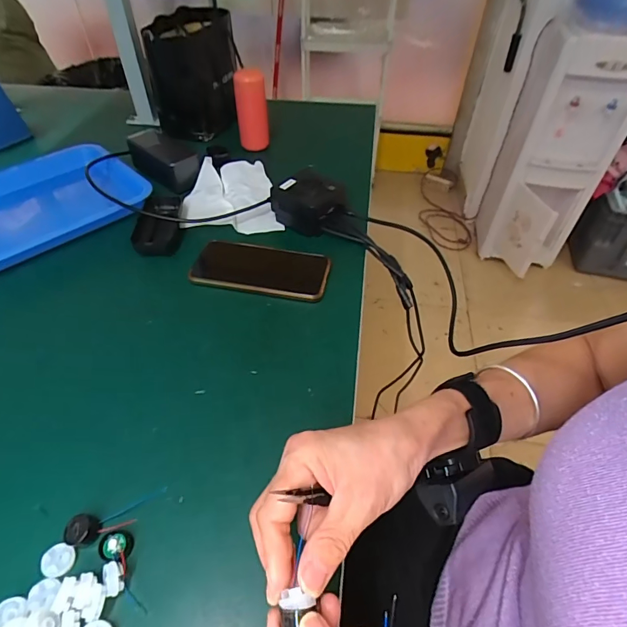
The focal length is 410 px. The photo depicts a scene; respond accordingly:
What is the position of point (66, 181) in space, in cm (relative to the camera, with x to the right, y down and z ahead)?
(-42.4, -22.6, 69.6)

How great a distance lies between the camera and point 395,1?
6.383ft

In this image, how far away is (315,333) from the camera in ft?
1.472

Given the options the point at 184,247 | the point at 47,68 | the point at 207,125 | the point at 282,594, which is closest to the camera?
the point at 282,594

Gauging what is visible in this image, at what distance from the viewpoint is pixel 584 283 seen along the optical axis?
1.734 metres

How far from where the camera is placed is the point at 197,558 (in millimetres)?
300

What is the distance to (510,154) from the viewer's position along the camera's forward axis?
1.731m

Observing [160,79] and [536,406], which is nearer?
[536,406]

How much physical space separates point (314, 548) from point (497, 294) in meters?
1.676

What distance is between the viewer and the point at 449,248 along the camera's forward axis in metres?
1.914

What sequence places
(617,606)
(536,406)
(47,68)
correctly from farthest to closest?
(47,68) > (536,406) > (617,606)

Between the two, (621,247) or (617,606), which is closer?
(617,606)

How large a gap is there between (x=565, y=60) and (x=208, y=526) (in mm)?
1589

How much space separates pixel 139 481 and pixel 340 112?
2.712ft

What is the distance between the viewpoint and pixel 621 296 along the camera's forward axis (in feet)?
5.567

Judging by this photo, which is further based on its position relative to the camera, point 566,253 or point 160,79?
point 566,253

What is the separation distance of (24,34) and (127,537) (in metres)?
2.492

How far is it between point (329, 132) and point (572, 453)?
804 millimetres

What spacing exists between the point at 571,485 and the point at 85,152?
0.776 metres

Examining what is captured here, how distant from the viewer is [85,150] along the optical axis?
2.208ft

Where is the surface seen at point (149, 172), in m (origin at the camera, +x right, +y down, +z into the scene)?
(-0.261, -0.224, 0.648)

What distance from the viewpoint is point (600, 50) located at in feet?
4.069

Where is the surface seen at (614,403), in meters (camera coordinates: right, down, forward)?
(0.175, 0.052, 0.240)
